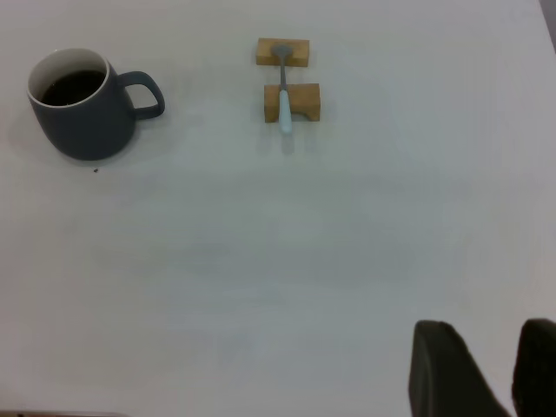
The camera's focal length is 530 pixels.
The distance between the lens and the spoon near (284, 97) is 57.5 centimeters.
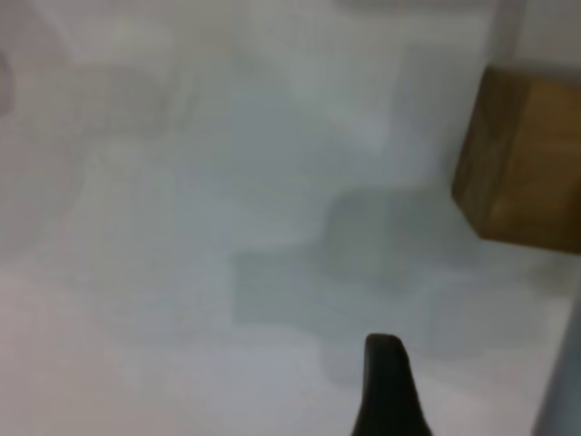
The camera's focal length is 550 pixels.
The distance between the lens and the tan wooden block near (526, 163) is 13.4 centimeters.
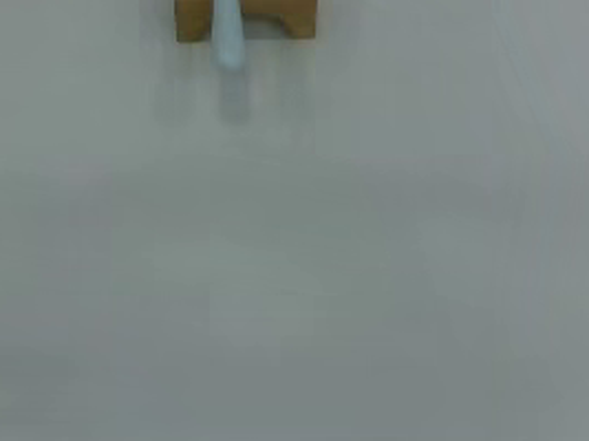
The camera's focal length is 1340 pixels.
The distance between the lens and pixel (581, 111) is 59.8 centimeters.
